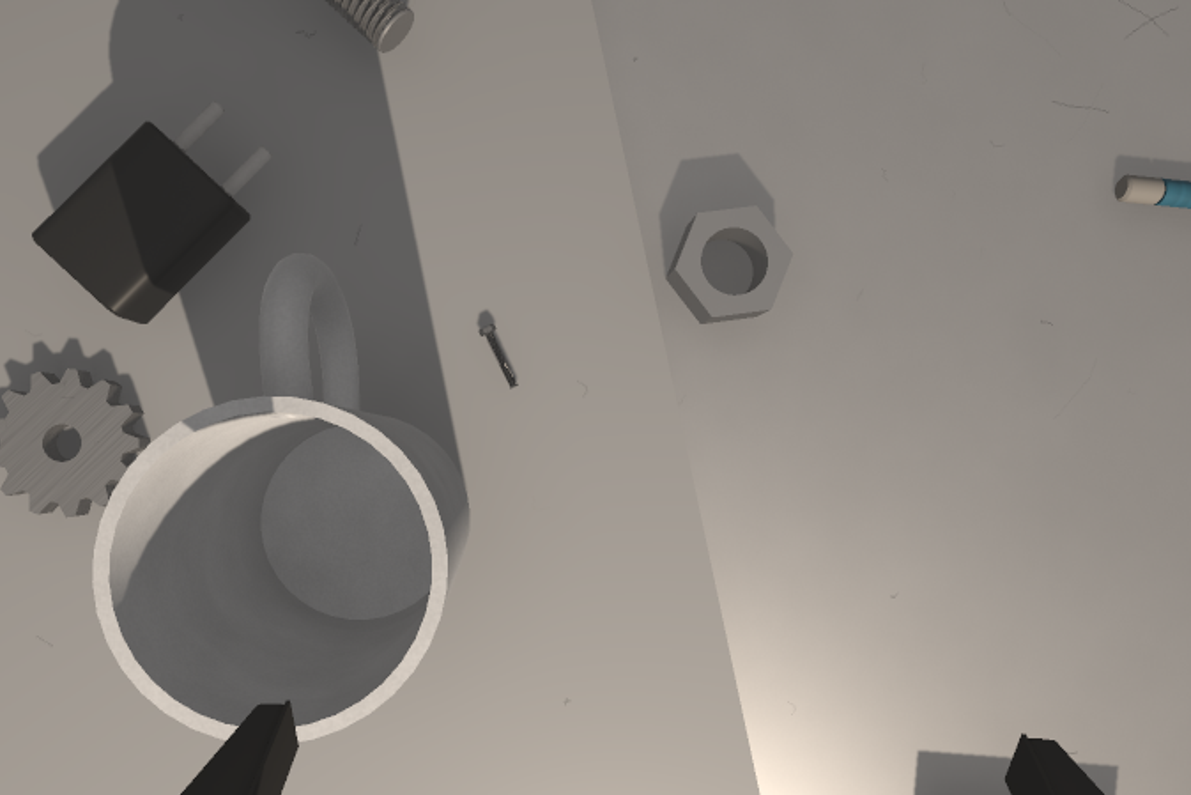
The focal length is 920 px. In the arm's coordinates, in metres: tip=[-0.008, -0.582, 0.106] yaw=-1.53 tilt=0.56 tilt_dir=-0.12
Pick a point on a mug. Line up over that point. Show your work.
Mug: pixel (282, 539)
Going straight down, the gripper lands at: (575, 586)
Gap right in the picture: about -0.090 m
Gap up in the picture: about 0.013 m
Picture right, in the arm's axes = (cos(yaw), sin(yaw)) = (cos(-1.53), sin(-1.53)) = (0.041, -0.999)
Picture up, in the arm's axes = (-sin(yaw), cos(yaw)) = (0.999, 0.041)
Move = gap right * picture right + gap up * picture up = -0.090 * (0.041, -0.999) + 0.013 * (0.999, 0.041) = (0.009, 0.090) m
New position = tip + move = (-0.008, -0.582) + (0.009, 0.090) = (0.001, -0.492) m
Distance to move = sqrt(0.009^2 + 0.090^2) = 0.090 m
Lined up before moving (within 0.02 m)? 0.090 >= 0.02, so no
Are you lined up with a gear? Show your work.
Gear: pixel (41, 431)
Going straight down, the gripper lands at: (575, 586)
Gap right in the picture: about -0.159 m
Gap up in the picture: about 0.044 m
Picture right, in the arm's axes = (cos(yaw), sin(yaw)) = (cos(-1.53), sin(-1.53)) = (0.041, -0.999)
Picture up, in the arm's axes = (-sin(yaw), cos(yaw)) = (0.999, 0.041)
Move = gap right * picture right + gap up * picture up = -0.159 * (0.041, -0.999) + 0.044 * (0.999, 0.041) = (0.037, 0.161) m
New position = tip + move = (-0.008, -0.582) + (0.037, 0.161) = (0.029, -0.421) m
Distance to move = sqrt(0.037^2 + 0.161^2) = 0.165 m
Lined up (within 0.02 m)? 0.165 >= 0.02, so no
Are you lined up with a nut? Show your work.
Nut: pixel (756, 248)
Going straight down, the gripper lands at: (575, 586)
Gap right in the picture: about 0.053 m
Gap up in the picture: about 0.108 m
Picture right, in the arm's axes = (cos(yaw), sin(yaw)) = (cos(-1.53), sin(-1.53)) = (0.041, -0.999)
Picture up, in the arm's axes = (-sin(yaw), cos(yaw)) = (0.999, 0.041)
Move = gap right * picture right + gap up * picture up = 0.053 * (0.041, -0.999) + 0.108 * (0.999, 0.041) = (0.110, -0.049) m
New position = tip + move = (-0.008, -0.582) + (0.110, -0.049) = (0.102, -0.631) m
Distance to move = sqrt(0.110^2 + (-0.049)^2) = 0.120 m
Lined up (within 0.02 m)? 0.120 >= 0.02, so no
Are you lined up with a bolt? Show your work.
Bolt: pixel (498, 353)
Going straight down, the gripper lands at: (575, 586)
Gap right in the picture: about -0.026 m
Gap up in the picture: about 0.072 m
Picture right, in the arm's axes = (cos(yaw), sin(yaw)) = (cos(-1.53), sin(-1.53)) = (0.041, -0.999)
Picture up, in the arm's axes = (-sin(yaw), cos(yaw)) = (0.999, 0.041)
Move = gap right * picture right + gap up * picture up = -0.026 * (0.041, -0.999) + 0.072 * (0.999, 0.041) = (0.071, 0.029) m
New position = tip + move = (-0.008, -0.582) + (0.071, 0.029) = (0.063, -0.553) m
Distance to move = sqrt(0.071^2 + 0.029^2) = 0.077 m
Lined up (within 0.02 m)? 0.077 >= 0.02, so no
